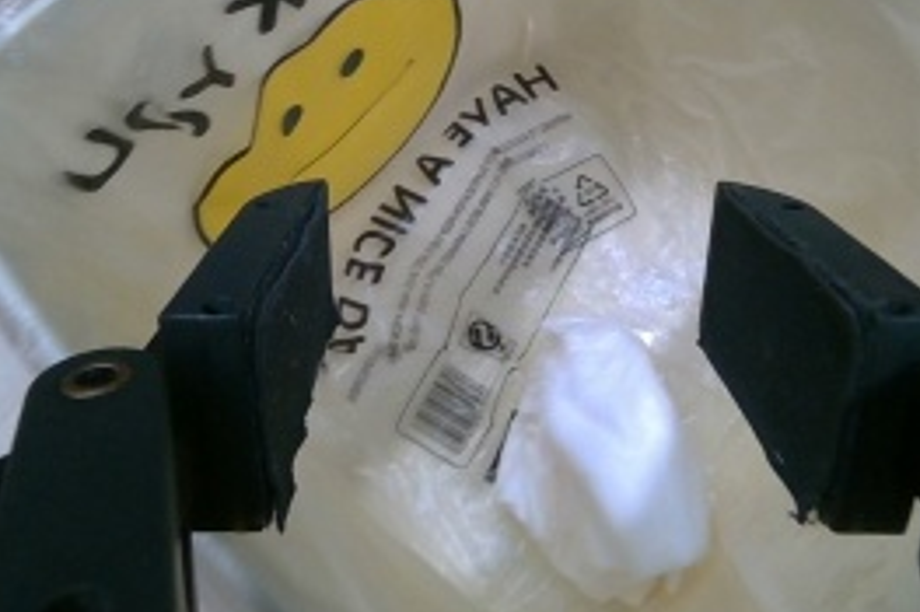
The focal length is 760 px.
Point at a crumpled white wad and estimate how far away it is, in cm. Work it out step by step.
Position in the image: (599, 459)
Endpoints: (539, 358), (653, 579)
Size in pixels = sqrt((653 - 539)^2 + (579 - 358)^2) = 249 px
Actual size ≈ 6.4 cm
Depth = focal length * actual size / size in pixels = 760 * 6.4 / 249 = 19.5 cm
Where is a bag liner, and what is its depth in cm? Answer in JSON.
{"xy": [418, 99], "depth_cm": 23.2}
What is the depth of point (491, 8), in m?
0.221
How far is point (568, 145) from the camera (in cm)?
25.9
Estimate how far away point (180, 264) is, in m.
0.176
